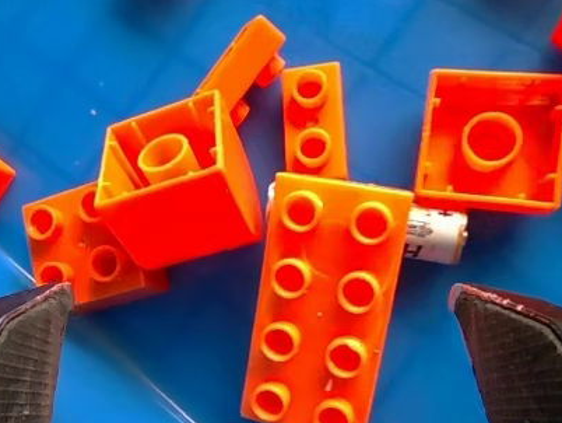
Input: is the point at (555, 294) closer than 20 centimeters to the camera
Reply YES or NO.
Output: YES
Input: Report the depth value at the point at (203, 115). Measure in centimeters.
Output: 14.0
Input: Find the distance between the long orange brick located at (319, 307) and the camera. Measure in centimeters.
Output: 12.9
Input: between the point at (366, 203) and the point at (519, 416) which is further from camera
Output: point at (366, 203)
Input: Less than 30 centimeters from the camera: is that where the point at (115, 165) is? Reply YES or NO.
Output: YES
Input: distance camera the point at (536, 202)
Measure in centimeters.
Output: 13.0
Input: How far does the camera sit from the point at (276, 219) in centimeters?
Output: 13.3
